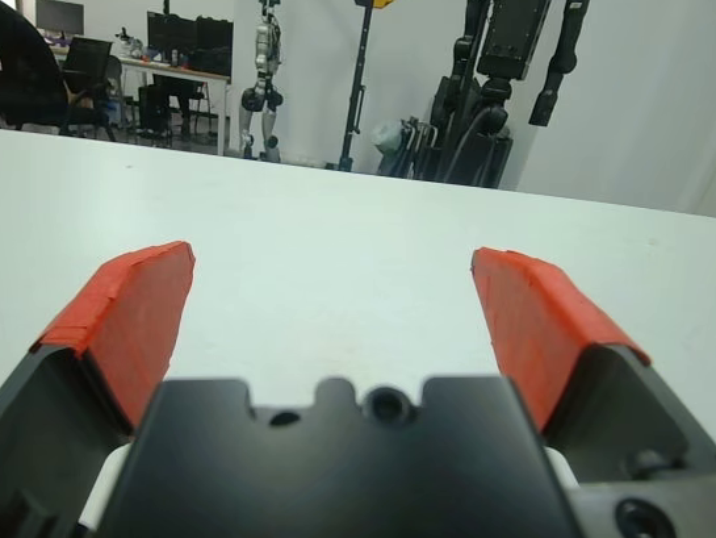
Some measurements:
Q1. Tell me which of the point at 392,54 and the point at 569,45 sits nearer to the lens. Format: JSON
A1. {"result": "point at 569,45"}

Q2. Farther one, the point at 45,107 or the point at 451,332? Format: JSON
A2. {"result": "point at 45,107"}

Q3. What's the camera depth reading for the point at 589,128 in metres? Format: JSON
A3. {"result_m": 2.73}

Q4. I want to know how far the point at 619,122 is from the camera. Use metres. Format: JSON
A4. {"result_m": 2.71}

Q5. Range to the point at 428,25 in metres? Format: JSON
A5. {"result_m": 2.99}

